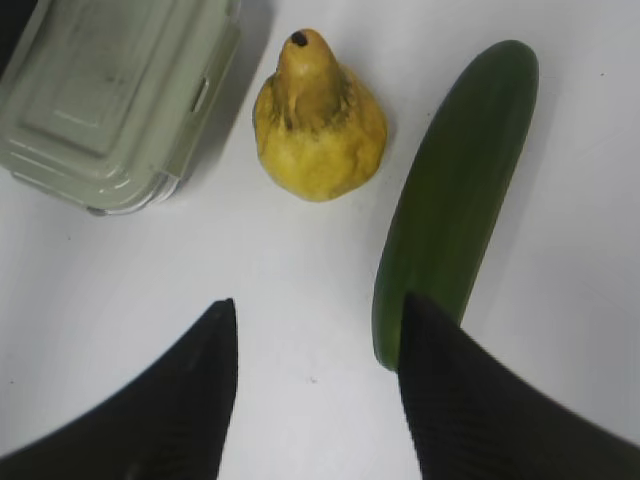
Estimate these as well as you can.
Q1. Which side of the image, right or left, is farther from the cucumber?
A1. left

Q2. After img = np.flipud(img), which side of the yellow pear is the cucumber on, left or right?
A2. right

